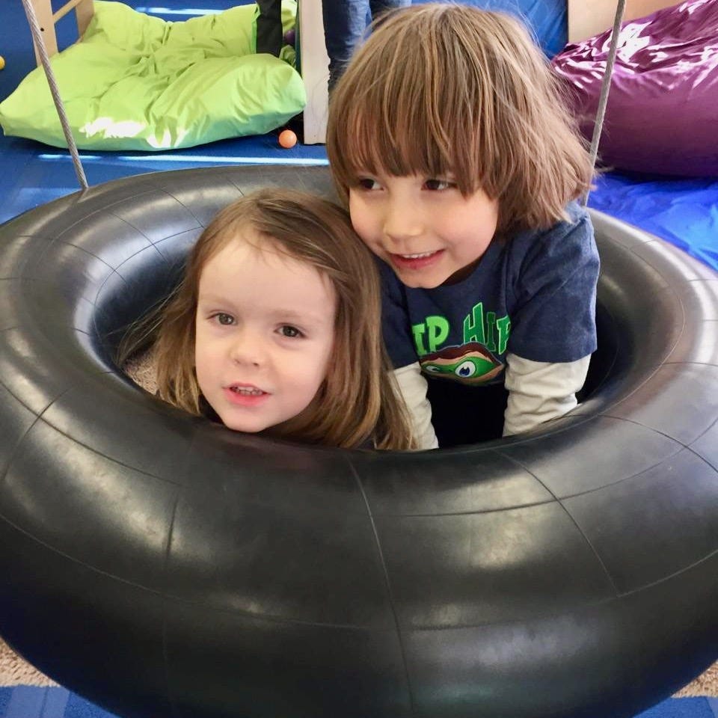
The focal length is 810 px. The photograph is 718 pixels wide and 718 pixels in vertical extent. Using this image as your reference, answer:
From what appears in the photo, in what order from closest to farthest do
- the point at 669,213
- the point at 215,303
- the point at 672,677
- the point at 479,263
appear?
the point at 672,677 → the point at 215,303 → the point at 479,263 → the point at 669,213

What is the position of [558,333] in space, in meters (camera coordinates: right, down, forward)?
(0.24, -0.03, 0.96)

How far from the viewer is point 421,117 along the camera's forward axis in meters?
0.79

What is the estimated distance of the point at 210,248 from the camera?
0.85 metres

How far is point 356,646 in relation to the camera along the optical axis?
23.4 inches

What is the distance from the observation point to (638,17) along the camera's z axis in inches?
122

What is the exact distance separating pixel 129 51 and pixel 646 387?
2561mm

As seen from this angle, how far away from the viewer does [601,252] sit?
3.98 ft

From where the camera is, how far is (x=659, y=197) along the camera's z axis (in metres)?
2.06

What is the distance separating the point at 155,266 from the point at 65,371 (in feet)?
1.46

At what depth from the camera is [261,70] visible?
2.48 metres

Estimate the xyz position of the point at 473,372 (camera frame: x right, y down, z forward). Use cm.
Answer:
(15, 2, 108)

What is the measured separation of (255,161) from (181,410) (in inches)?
68.4

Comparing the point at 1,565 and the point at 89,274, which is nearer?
the point at 1,565

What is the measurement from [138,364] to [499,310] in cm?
82

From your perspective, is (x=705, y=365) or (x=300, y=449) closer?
(x=300, y=449)

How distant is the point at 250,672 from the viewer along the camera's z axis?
0.60 meters

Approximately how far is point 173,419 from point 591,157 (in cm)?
62

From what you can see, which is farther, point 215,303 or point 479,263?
point 479,263

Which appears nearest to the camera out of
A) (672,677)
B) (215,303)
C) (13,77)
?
(672,677)

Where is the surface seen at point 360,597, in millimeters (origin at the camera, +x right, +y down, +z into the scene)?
(1, 179, 607)

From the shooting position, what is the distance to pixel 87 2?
3066mm

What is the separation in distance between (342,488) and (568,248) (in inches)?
17.3
